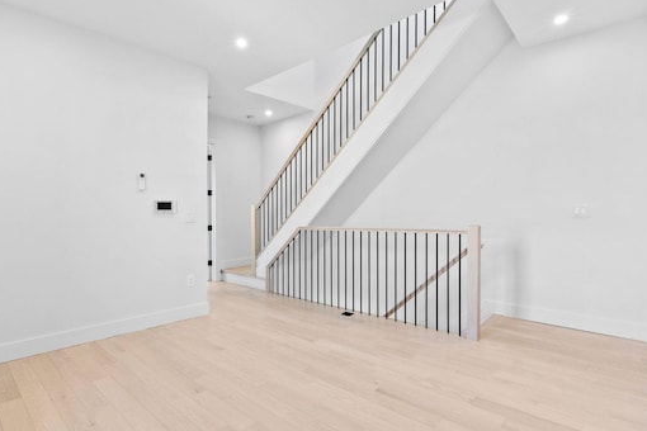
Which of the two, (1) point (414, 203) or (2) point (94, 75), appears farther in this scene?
(1) point (414, 203)

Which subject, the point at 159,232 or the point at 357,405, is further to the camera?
the point at 159,232

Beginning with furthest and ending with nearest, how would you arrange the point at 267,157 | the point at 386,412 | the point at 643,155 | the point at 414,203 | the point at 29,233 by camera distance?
1. the point at 267,157
2. the point at 414,203
3. the point at 643,155
4. the point at 29,233
5. the point at 386,412

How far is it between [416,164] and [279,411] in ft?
11.3

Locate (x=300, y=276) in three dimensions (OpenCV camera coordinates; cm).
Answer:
(-32, 82, 486)

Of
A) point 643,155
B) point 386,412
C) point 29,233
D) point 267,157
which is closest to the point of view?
point 386,412

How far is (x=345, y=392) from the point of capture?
2.19m

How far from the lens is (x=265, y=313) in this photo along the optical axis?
393 centimetres

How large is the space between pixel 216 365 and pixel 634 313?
137 inches

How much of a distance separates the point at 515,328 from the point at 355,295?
2073 millimetres

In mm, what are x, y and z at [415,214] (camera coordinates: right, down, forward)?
(1127, 0, 4707)

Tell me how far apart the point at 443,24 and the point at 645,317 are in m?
3.05

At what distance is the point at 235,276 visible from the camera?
18.5ft

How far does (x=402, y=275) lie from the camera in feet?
16.2

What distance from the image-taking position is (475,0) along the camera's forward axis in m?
3.32

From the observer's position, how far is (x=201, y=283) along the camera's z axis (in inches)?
150

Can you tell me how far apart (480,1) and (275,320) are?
3.40m

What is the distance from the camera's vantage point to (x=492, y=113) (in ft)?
13.3

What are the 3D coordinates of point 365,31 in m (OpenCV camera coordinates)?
(0.35, -1.57, 3.23)

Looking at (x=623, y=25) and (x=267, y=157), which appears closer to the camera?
(x=623, y=25)

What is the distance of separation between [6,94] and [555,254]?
4.79 m

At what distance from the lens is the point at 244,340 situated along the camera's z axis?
3082mm

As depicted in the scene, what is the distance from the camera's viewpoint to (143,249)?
3354 millimetres
